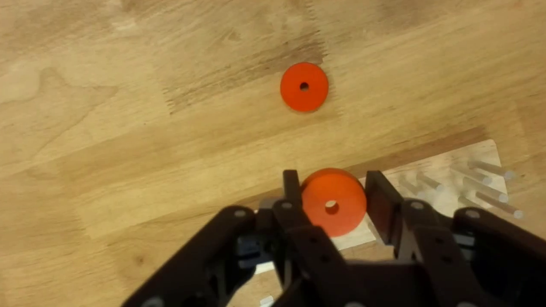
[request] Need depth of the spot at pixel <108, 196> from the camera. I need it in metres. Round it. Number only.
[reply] 0.27
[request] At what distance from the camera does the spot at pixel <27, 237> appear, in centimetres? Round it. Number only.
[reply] 28
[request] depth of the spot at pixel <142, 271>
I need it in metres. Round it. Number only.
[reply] 0.28
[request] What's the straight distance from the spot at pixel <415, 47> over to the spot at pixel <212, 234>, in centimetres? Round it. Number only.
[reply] 22
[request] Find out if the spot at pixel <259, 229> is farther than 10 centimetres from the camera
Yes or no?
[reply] yes
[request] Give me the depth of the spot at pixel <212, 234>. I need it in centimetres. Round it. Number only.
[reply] 11
